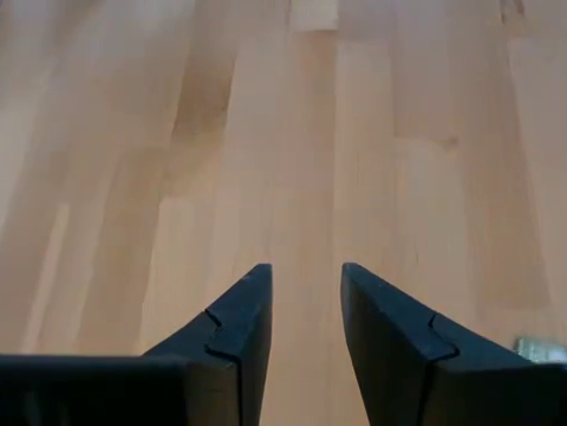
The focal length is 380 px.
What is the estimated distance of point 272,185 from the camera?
12.02 inches

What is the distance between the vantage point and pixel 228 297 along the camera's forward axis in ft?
0.268

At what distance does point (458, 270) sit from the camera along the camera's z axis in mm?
270

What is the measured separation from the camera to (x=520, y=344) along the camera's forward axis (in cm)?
24.9

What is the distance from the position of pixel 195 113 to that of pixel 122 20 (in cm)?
14.9

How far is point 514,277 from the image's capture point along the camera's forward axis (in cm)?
26.6

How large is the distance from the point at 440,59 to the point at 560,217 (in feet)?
0.516

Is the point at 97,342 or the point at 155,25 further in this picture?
the point at 155,25

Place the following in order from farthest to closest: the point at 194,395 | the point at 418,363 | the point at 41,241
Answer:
the point at 41,241
the point at 418,363
the point at 194,395

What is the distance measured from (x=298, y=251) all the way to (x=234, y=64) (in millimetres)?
187

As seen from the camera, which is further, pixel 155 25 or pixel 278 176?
pixel 155 25

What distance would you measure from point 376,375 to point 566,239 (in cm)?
26.1

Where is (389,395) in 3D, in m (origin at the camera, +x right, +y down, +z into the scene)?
(0.020, 0.035, 0.073)

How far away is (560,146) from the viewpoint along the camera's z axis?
297 millimetres

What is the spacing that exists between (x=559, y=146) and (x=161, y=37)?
0.358 meters

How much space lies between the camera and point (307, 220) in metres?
0.292

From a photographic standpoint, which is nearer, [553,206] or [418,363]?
[418,363]

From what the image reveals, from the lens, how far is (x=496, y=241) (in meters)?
0.275

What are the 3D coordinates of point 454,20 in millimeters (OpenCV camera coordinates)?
(151, -170, 348)

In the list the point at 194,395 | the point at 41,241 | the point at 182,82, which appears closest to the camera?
the point at 194,395

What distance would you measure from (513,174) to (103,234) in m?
0.320

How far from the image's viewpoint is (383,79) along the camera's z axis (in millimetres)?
332

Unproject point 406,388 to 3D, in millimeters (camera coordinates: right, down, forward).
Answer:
(21, 30, 66)
